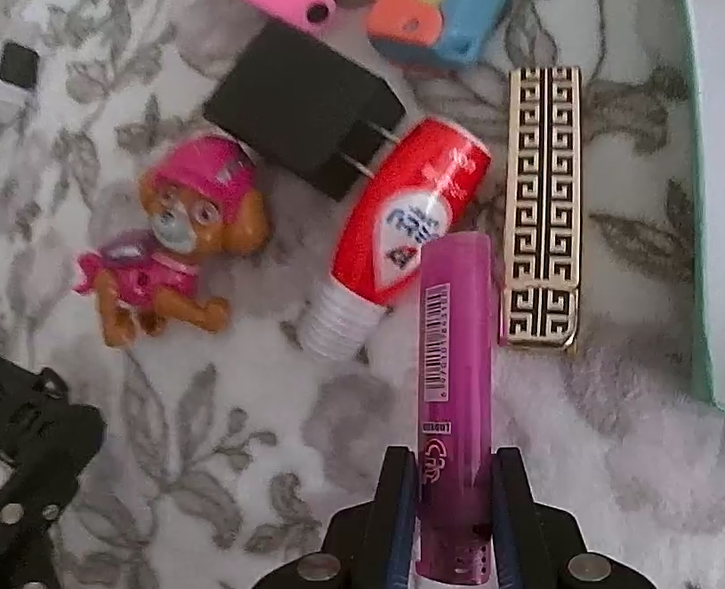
Query: Checking: how far is the spot at (306, 478) from my camera right now?
Result: Close to 16.5 cm.
Query: Locate the black charger and estimate the distance from the camera (centimetres).
Result: (303, 109), 15.5 cm
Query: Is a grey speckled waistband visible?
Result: no
Query: What is the Euclidean distance between the spot at (152, 426) and the red tube located at (404, 225)?
Result: About 12.6 cm apart.
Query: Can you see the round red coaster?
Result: no
Query: Locate a purple tube with one point.
Result: (455, 350)
Query: Give a pixel on the gold patterned case, and its distance along the optical axis in centimetres.
Result: (543, 208), 13.4 cm
